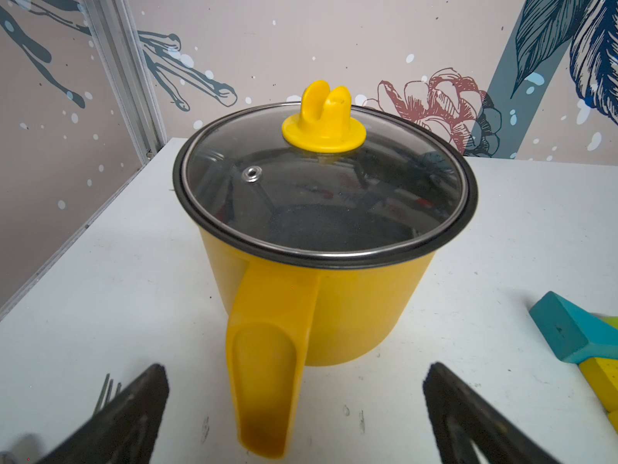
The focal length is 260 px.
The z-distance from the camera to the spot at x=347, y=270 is 9.9 cm.
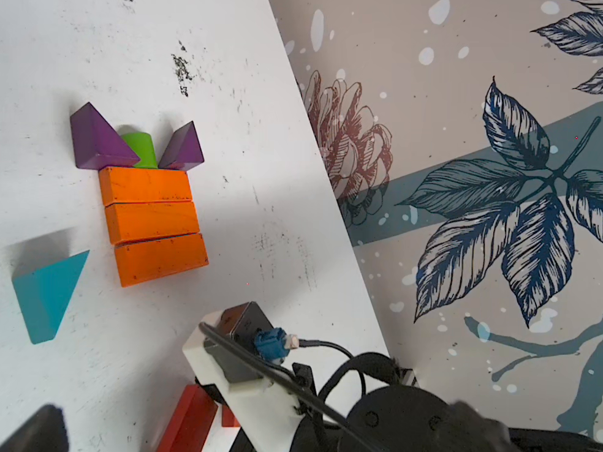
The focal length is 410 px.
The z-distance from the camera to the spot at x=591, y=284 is 60.7 cm.
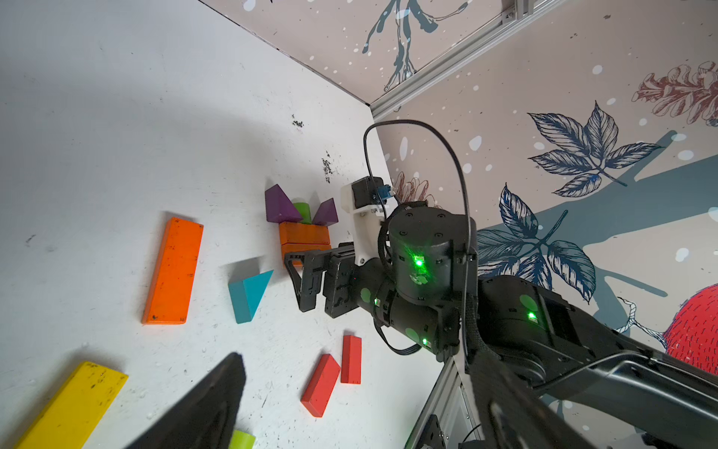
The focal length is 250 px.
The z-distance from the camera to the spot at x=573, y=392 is 19.5 cm.
